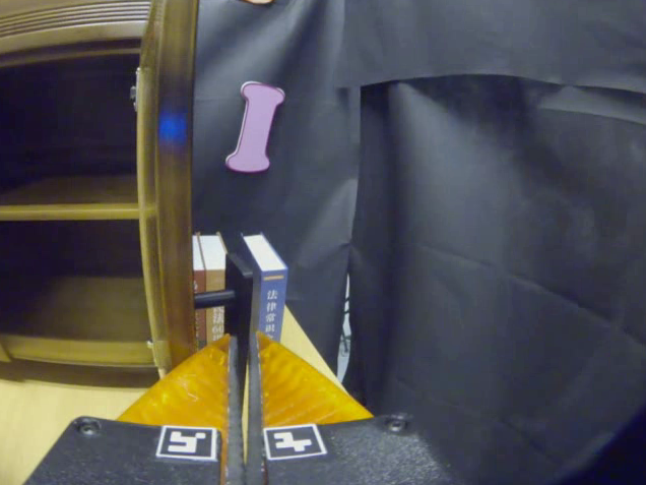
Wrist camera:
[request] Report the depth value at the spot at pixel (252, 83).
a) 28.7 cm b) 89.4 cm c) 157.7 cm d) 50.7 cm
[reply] b) 89.4 cm
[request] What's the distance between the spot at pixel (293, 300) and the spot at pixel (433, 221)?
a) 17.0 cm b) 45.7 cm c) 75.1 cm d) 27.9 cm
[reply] c) 75.1 cm
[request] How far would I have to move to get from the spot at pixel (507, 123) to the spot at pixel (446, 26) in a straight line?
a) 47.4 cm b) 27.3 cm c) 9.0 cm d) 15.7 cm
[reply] b) 27.3 cm
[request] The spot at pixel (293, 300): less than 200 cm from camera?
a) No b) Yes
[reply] b) Yes
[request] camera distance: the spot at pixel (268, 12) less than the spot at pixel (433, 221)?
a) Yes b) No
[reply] b) No
